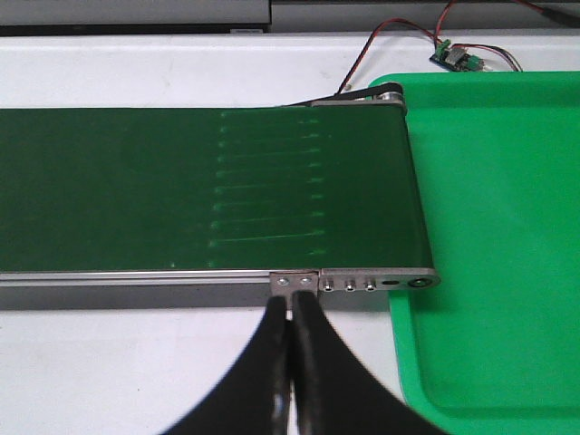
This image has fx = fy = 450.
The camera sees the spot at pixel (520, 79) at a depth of 44 cm.
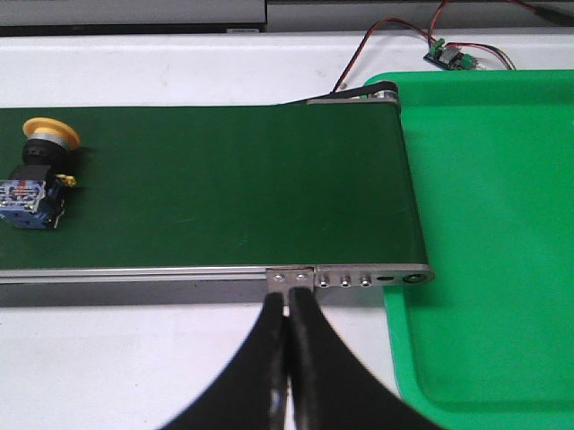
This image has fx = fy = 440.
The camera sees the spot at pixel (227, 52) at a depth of 52 cm.
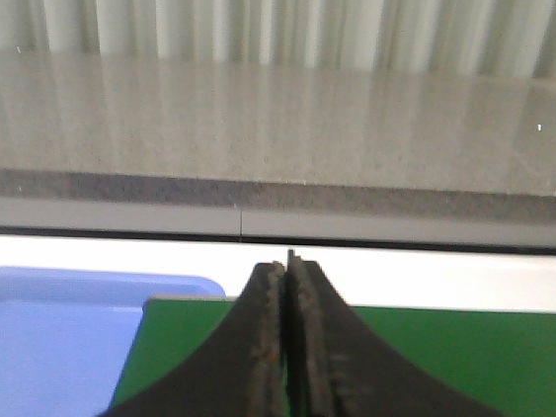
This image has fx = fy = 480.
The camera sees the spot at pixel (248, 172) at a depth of 59 cm.
